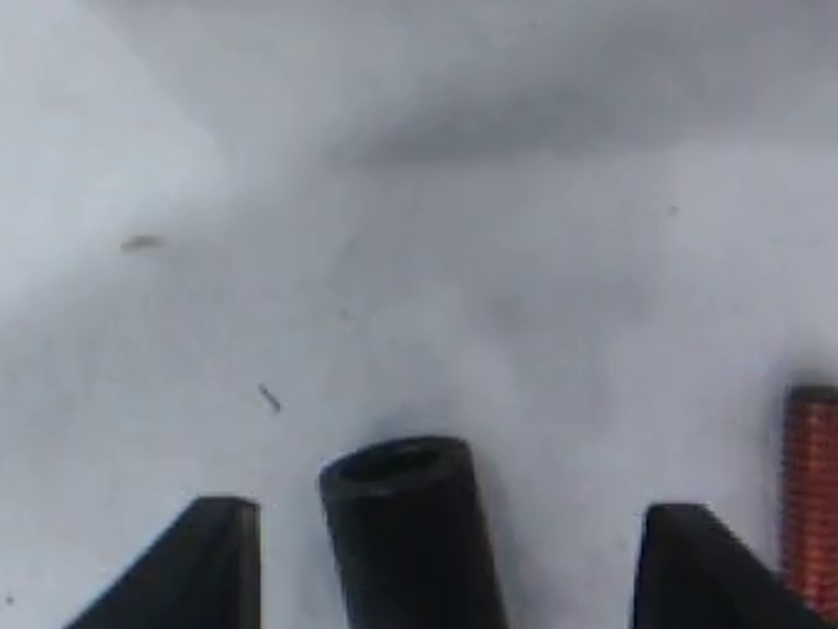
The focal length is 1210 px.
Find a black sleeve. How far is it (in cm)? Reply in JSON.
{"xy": [423, 598], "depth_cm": 13.5}
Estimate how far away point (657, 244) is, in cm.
14.9
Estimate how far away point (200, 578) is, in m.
0.096
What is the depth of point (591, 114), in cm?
14.7
